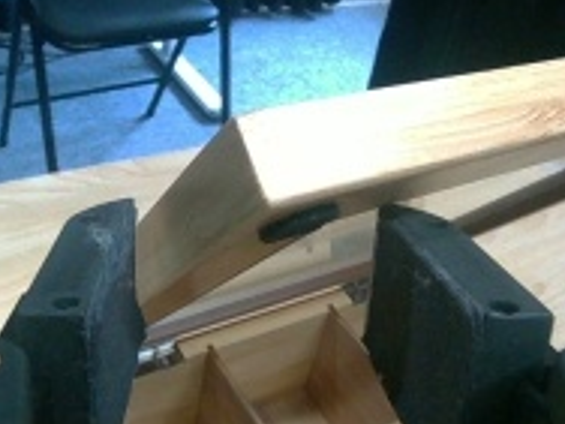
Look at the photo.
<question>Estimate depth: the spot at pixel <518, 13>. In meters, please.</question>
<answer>1.50 m</answer>
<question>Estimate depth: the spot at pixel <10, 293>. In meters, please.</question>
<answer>0.39 m</answer>
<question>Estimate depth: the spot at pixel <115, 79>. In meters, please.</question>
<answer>1.87 m</answer>
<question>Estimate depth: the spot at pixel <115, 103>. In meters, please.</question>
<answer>1.78 m</answer>
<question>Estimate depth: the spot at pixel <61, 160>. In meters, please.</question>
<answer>1.53 m</answer>
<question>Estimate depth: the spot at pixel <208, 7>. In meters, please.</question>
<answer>1.31 m</answer>
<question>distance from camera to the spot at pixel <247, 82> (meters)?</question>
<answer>2.01 m</answer>
